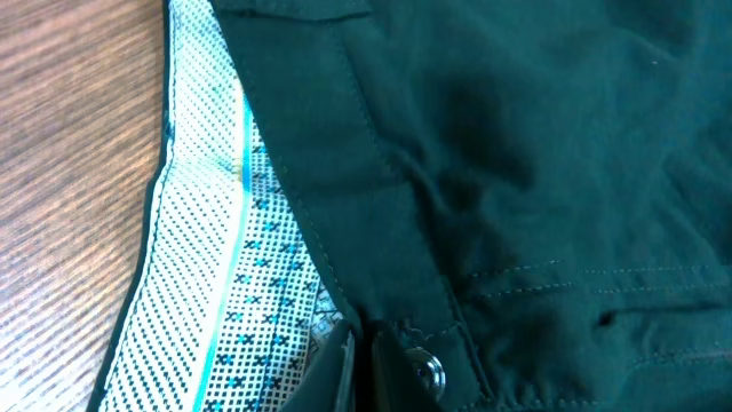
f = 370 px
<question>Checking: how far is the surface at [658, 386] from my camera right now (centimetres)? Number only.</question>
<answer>11.6</answer>
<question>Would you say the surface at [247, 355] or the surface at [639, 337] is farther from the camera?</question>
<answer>surface at [639, 337]</answer>
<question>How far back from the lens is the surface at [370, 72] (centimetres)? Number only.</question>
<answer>11.7</answer>
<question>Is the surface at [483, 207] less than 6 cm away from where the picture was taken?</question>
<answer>Nope</answer>
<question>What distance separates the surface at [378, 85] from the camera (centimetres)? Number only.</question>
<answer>11.7</answer>
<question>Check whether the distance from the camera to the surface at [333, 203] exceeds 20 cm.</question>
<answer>Nope</answer>
